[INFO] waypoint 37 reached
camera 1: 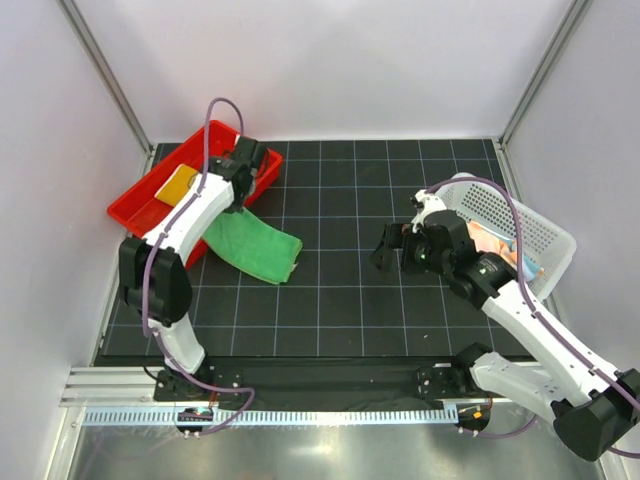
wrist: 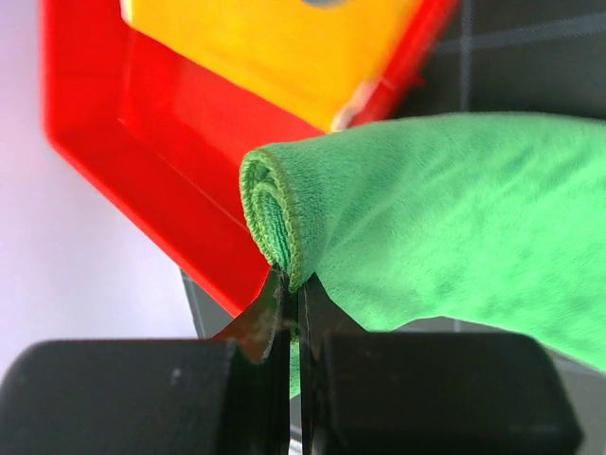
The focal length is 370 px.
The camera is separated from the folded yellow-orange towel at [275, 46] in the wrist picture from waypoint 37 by 0.254 m.
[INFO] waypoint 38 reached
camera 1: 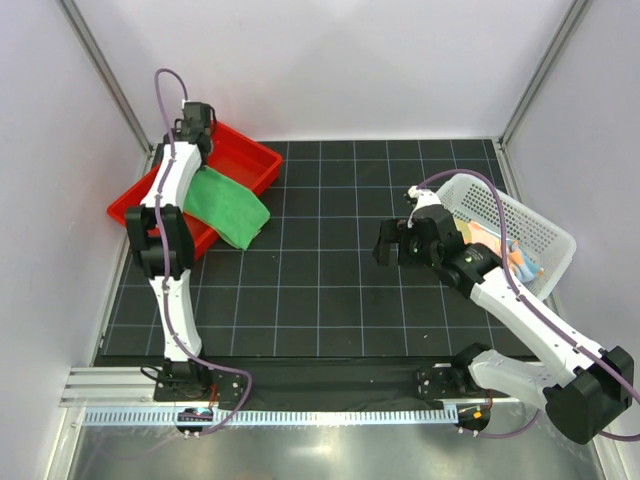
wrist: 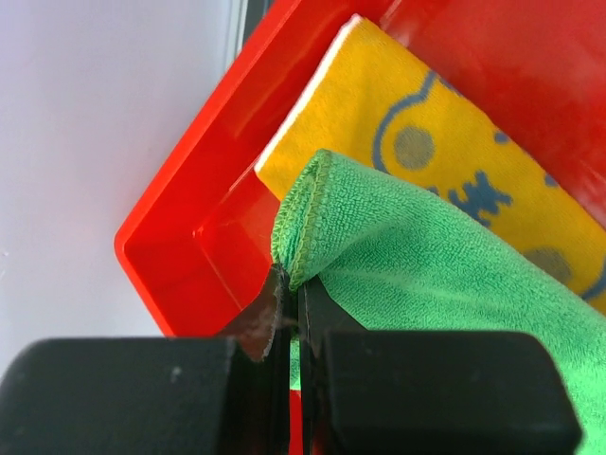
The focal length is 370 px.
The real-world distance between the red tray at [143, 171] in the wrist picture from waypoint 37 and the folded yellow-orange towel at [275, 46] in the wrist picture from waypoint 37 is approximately 0.201 m.
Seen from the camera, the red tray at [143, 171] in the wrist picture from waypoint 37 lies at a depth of 0.378 m.
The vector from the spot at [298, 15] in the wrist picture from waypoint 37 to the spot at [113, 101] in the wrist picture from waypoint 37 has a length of 0.247 m.
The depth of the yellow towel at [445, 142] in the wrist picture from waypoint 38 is 0.219 m.
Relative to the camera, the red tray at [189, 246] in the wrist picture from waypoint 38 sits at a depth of 0.362 m.
